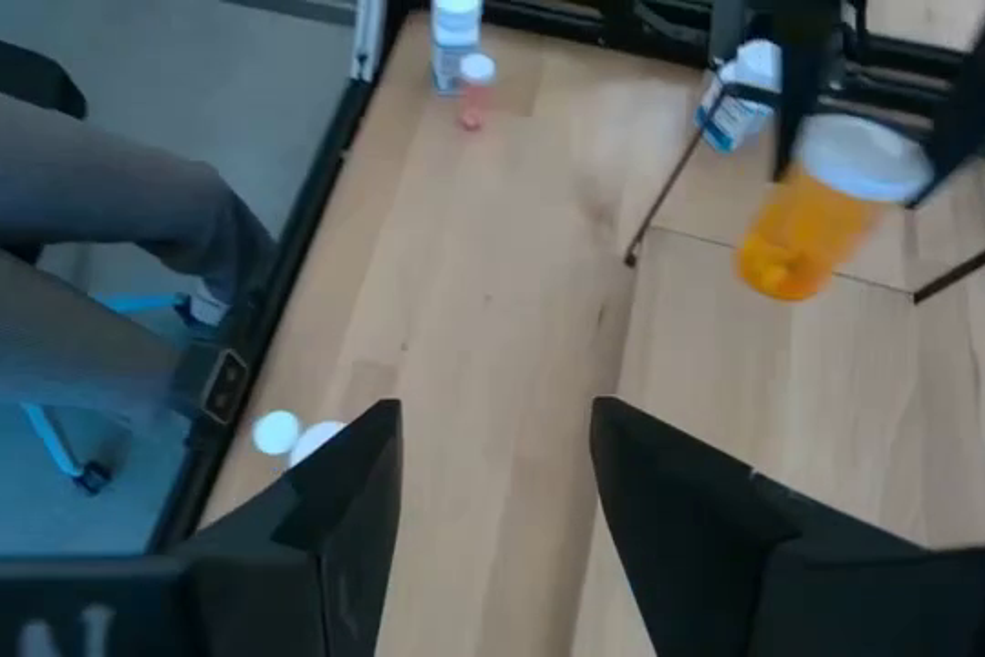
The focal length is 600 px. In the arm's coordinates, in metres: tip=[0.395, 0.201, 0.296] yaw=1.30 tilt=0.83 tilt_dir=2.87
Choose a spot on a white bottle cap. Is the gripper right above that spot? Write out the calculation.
White bottle cap: pixel (856, 154)
Spot straight below the gripper: (467, 567)
Offset right in the picture ≈ 0.137 m
Offset up in the picture ≈ 0.119 m
Picture right, in the arm's axes = (cos(yaw), sin(yaw)) = (cos(1.30), sin(1.30)) = (0.267, 0.964)
Picture up, in the arm's axes = (-sin(yaw), cos(yaw)) = (-0.964, 0.267)
Move = offset right * picture right + offset up * picture up = 0.137 * (0.267, 0.964) + 0.119 * (-0.964, 0.267) = (-0.078, 0.164) m
Target = tip + move = (0.395, 0.201) + (-0.078, 0.164) = (0.317, 0.365) m
Length of the move = sqrt((-0.078)^2 + 0.164^2) = 0.182 m
Lined up (within 0.02 m)? 0.182 >= 0.02, so no
